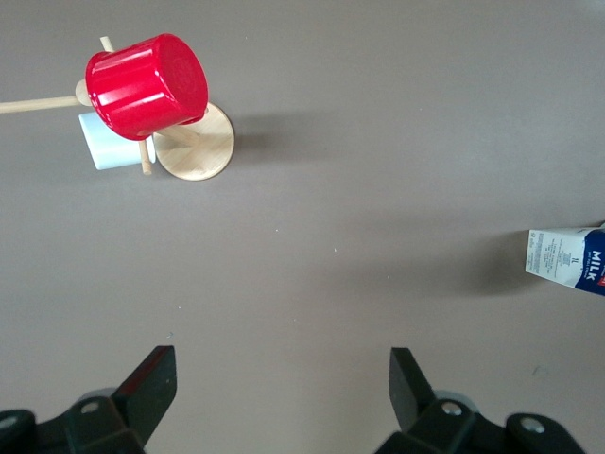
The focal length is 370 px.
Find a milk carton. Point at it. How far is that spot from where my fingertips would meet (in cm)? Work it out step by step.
Where the fingertips would meet: at (282, 369), depth ≈ 16.4 cm
Milk carton: at (563, 255), depth ≈ 51.6 cm
Ahead = object depth - fingertip depth = 51.6 - 16.4 = 35.2 cm
Right of the fingertips ≈ 37.7 cm
Down from the fingertips ≈ -2.7 cm
Distance = √(ahead² + right² + down²) = √(35.2² + 37.7² + (-2.7)²) = 51.6 cm
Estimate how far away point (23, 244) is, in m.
0.59
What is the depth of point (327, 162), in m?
0.58
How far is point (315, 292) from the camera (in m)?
0.60
